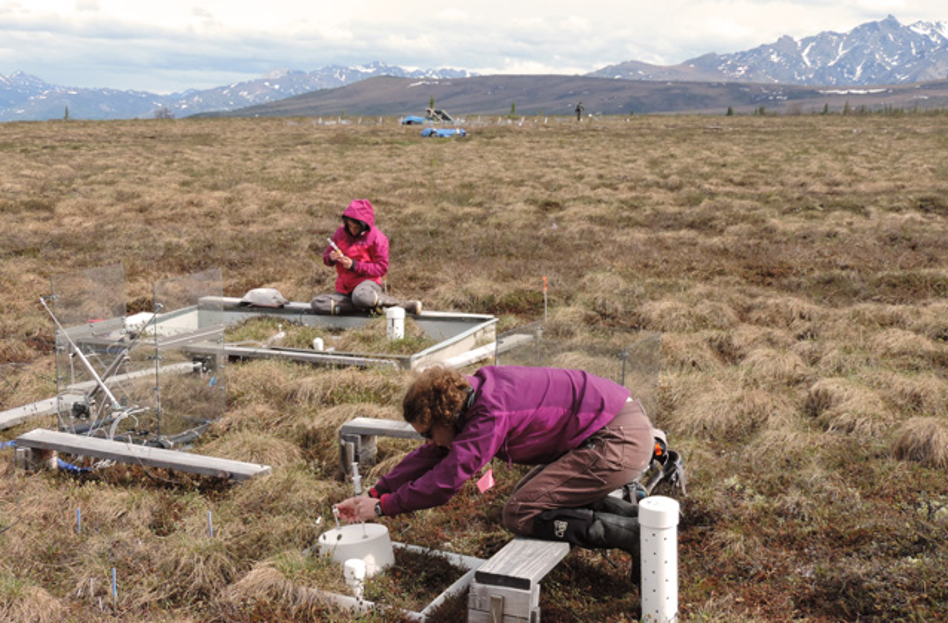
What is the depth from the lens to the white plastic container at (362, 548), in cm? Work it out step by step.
Opposite edges: (317, 549), (393, 549)
True span across the view ≈ 37.8 cm
Apparent span = 393 − 317 = 76 px
Focal length ≈ 840 px
Distance = focal length × true span ÷ apparent span = 840 × 37.8 ÷ 76 = 417.8 cm
